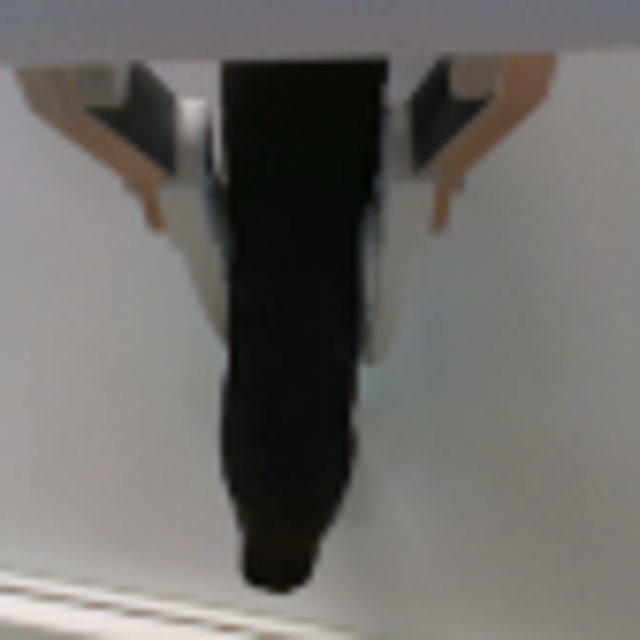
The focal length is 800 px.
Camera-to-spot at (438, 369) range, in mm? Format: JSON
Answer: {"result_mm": 250}
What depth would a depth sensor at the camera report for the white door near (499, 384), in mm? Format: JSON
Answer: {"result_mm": 252}
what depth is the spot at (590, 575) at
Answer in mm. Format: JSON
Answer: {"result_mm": 283}
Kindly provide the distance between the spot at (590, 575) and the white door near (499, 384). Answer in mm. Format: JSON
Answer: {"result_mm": 85}
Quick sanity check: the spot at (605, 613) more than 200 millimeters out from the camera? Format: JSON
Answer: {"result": true}
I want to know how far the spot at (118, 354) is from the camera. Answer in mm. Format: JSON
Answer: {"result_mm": 254}
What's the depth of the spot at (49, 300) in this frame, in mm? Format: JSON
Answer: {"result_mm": 248}
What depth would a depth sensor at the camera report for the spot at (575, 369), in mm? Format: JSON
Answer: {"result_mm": 248}
